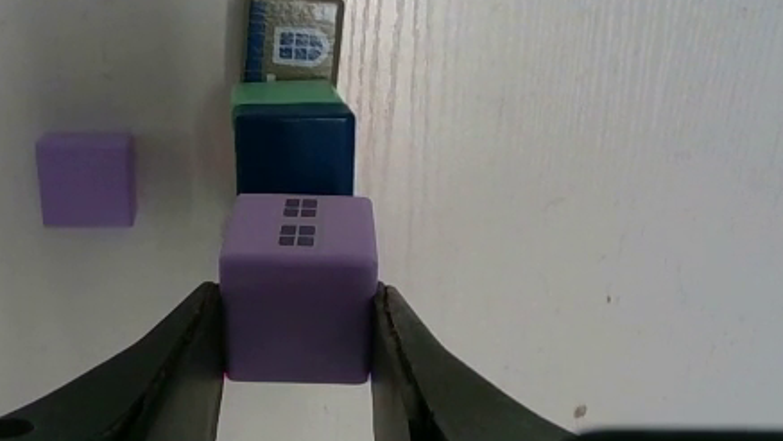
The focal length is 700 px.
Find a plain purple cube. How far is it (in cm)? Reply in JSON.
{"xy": [88, 176], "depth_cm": 23.1}
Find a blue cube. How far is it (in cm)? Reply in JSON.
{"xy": [291, 151], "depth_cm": 17.4}
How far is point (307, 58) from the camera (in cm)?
21.0
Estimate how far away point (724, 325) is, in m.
0.300
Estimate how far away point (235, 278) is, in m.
0.135
